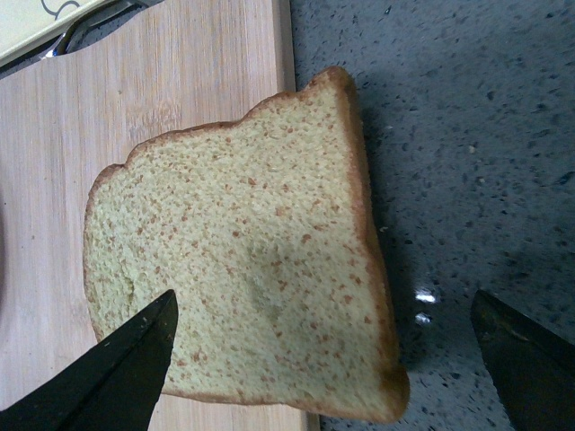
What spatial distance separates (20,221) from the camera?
0.23 m

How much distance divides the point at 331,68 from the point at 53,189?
0.604 ft

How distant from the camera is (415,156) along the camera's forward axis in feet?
0.43

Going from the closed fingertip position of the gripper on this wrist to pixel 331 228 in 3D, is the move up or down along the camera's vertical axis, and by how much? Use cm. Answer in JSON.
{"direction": "up", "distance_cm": 2.0}

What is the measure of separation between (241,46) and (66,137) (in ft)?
0.41

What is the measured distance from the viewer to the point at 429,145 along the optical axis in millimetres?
128

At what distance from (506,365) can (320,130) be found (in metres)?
0.08

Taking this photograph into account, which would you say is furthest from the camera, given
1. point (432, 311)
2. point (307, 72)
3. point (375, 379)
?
point (307, 72)

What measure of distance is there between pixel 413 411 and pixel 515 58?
0.419ft

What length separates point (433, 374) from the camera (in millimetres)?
127

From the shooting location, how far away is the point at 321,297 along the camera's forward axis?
0.11m

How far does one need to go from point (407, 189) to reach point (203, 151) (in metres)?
0.08

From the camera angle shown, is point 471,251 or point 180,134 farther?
point 180,134

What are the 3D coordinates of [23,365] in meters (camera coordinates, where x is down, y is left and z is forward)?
(0.093, 0.170, 0.228)

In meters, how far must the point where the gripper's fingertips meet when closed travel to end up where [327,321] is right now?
0.02

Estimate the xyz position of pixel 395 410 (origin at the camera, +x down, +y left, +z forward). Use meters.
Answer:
(0.056, -0.031, 0.103)

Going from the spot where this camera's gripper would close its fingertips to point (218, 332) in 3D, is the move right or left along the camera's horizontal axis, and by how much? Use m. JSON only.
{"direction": "left", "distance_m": 0.034}

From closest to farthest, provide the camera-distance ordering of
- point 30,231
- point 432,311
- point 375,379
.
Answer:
1. point 375,379
2. point 432,311
3. point 30,231

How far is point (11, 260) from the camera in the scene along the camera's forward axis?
0.23 m

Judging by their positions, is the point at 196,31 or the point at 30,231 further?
the point at 30,231

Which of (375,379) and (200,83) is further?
(200,83)

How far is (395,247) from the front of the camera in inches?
5.24

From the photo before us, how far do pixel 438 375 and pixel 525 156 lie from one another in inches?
3.16

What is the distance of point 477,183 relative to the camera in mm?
121

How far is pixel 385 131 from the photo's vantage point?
0.14 m

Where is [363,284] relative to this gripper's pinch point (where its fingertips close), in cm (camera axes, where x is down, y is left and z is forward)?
(-0.3, -1.5, 0.8)

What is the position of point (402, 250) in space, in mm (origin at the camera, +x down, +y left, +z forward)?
(11, -42, 132)
